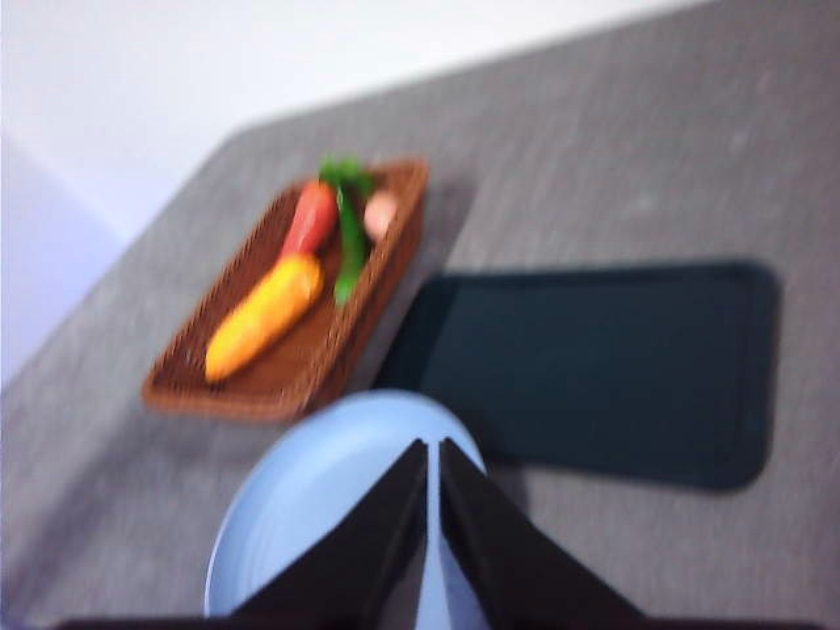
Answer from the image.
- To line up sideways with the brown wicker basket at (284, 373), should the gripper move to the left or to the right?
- left
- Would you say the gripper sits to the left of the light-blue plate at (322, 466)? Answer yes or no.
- no
